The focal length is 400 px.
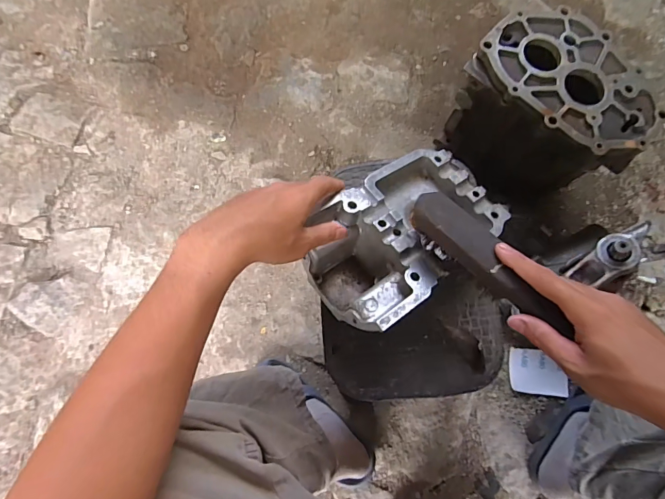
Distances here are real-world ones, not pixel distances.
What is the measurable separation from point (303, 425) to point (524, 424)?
1.287 feet

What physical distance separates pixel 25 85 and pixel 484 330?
1.05 m

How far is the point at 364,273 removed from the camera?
0.45 metres

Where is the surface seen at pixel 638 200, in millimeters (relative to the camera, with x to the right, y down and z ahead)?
(589, -94, 737)

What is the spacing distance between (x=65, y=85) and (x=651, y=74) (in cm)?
124.4

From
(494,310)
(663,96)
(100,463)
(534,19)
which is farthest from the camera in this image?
(663,96)

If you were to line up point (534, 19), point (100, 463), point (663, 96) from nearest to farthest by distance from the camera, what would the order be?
point (100, 463), point (534, 19), point (663, 96)

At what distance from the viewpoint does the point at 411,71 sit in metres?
0.83

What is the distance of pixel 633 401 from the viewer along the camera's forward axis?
0.27 meters

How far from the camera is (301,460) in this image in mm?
448

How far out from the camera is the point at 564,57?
21.87 inches

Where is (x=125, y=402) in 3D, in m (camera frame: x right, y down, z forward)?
(-0.122, 0.091, 0.242)

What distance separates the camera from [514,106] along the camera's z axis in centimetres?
55.8

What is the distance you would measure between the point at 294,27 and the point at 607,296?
84.1 centimetres

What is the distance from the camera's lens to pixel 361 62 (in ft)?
2.77

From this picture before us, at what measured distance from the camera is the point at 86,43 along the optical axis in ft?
2.92

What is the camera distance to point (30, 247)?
0.81 m

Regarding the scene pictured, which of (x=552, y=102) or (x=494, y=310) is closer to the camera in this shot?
(x=494, y=310)

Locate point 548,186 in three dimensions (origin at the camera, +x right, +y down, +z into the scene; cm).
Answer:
(38.8, -11.3, 69.2)

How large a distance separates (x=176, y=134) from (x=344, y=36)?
1.388 feet

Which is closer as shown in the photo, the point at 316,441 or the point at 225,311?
the point at 316,441

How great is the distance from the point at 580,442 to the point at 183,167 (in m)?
0.84

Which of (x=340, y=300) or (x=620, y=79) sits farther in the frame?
(x=620, y=79)
